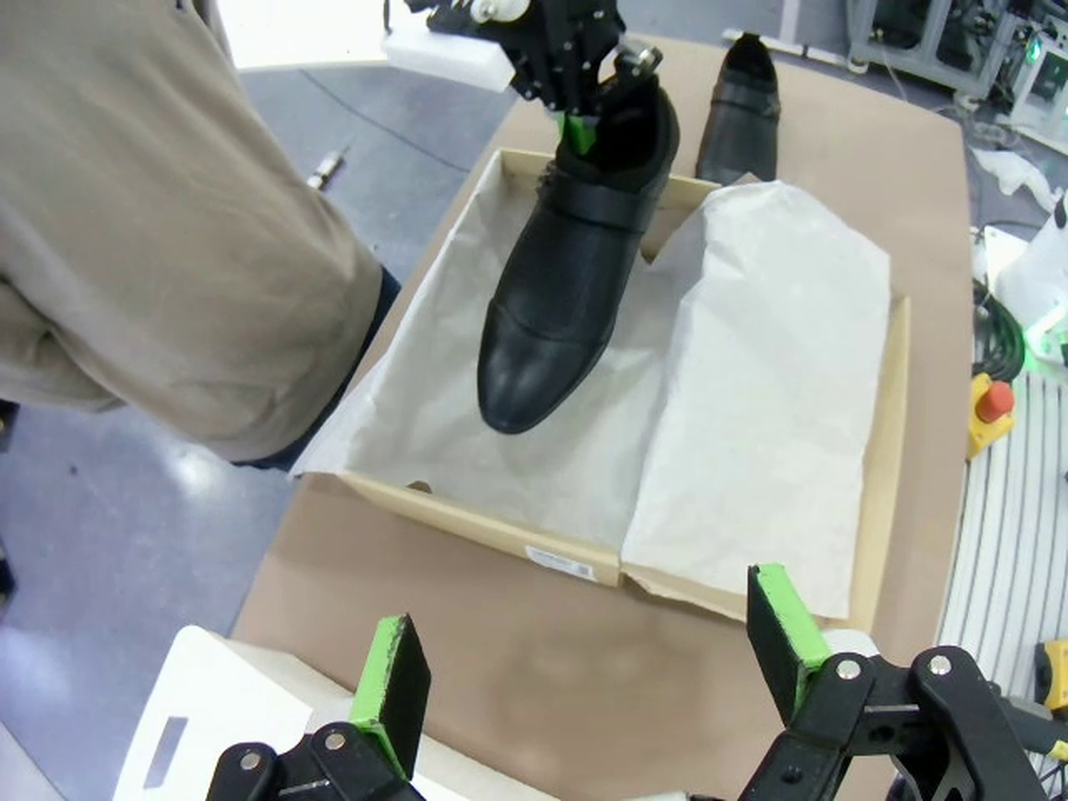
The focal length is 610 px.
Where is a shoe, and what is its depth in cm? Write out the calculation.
Pixel: (551, 317)
Opposite edges: (522, 233), (627, 277)
Span in pixels = sqrt((627 - 522)**2 + (277 - 233)**2) = 114 px
True span ~ 7.6 cm
Depth = focal length * true span / span in pixels = 610 * 7.6 / 114 = 40.7 cm
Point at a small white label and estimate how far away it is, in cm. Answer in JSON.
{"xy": [543, 554], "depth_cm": 41.3}
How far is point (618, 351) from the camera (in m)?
0.565
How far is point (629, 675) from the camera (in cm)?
45.4
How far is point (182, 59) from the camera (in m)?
0.389
